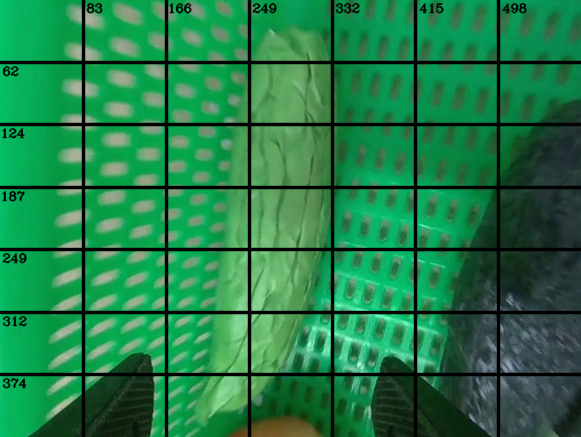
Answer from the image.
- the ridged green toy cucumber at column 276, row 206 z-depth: 137 millimetres.
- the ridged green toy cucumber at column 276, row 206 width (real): 33 millimetres.
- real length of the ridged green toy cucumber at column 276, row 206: 123 millimetres.
